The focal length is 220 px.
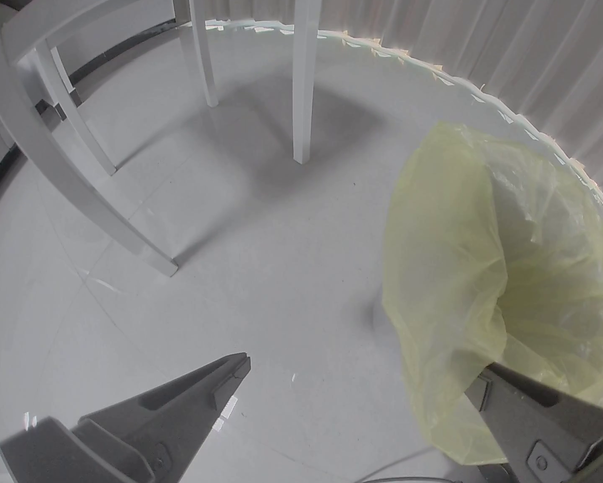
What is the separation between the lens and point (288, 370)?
28.5 centimetres

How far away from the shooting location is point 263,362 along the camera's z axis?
0.291 meters

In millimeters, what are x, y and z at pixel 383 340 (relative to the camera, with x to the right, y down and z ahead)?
(122, 153, 297)

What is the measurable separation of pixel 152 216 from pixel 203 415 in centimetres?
45.0

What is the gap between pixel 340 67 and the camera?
736 millimetres

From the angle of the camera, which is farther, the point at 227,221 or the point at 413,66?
the point at 413,66

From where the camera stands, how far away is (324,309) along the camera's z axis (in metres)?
0.323

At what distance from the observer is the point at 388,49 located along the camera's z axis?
0.879m

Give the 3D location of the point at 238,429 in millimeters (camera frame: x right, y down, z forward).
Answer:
(-102, 263, 248)

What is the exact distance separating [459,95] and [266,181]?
101.0 centimetres

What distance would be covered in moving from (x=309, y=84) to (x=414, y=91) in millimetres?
647

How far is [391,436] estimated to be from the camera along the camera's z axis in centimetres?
22.9

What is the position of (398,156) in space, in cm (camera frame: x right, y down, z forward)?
(23.3, -21.3, 48.2)

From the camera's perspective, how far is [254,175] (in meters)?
0.446

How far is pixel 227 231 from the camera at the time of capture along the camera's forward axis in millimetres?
387

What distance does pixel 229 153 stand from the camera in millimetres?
479

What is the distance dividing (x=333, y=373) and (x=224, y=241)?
27.7cm

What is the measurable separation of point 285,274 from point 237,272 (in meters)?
0.080

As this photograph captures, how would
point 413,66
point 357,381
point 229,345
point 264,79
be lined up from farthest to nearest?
point 413,66 > point 264,79 > point 229,345 > point 357,381

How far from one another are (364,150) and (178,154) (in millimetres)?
449

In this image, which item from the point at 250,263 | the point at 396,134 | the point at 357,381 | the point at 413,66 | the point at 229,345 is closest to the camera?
the point at 357,381

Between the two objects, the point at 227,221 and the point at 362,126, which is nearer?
the point at 227,221

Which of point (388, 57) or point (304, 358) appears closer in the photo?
point (304, 358)
